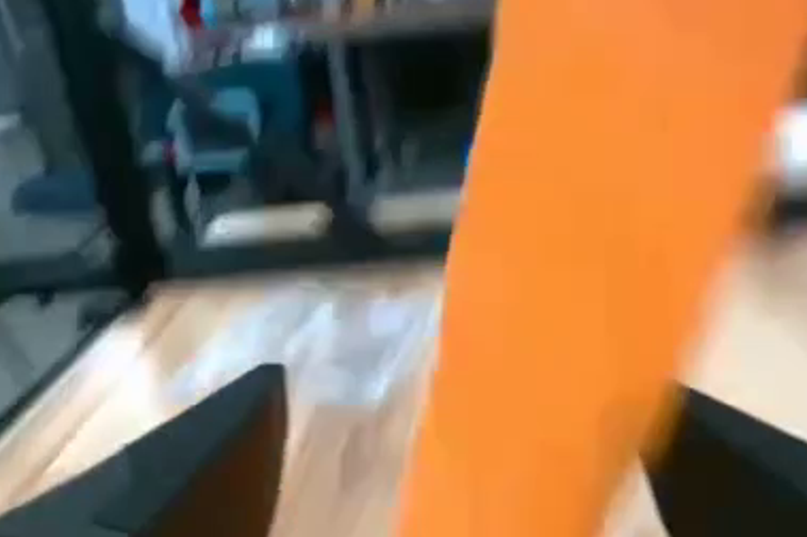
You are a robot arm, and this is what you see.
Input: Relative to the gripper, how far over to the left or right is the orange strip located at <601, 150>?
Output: Right: 14 mm
